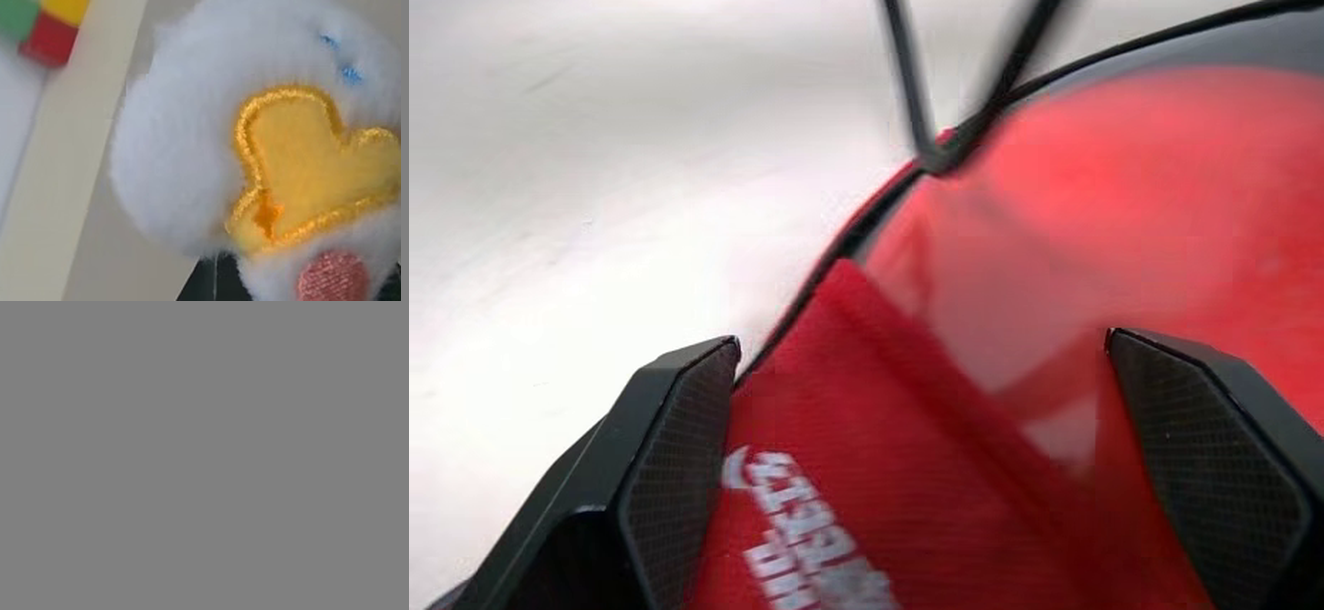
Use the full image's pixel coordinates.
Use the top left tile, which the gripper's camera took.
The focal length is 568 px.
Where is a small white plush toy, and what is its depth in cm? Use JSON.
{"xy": [268, 144], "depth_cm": 6.8}
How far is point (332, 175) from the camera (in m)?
0.066
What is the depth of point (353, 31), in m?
0.079
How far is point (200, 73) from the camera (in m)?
0.071
